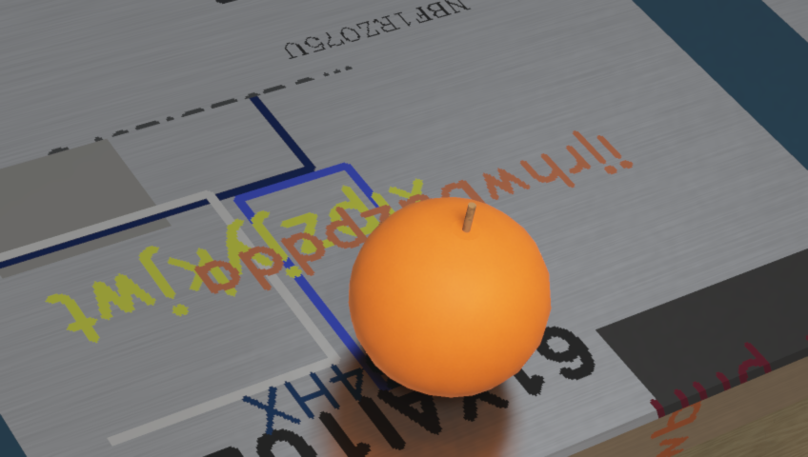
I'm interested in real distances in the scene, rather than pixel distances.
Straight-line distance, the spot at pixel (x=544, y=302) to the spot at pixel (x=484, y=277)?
25 millimeters.
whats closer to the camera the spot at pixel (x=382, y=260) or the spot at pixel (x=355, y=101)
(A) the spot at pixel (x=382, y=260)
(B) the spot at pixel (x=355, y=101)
A
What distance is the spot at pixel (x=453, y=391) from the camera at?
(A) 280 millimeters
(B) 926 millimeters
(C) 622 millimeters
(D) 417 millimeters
C
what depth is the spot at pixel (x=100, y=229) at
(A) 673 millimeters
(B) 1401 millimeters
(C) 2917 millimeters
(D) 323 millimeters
A
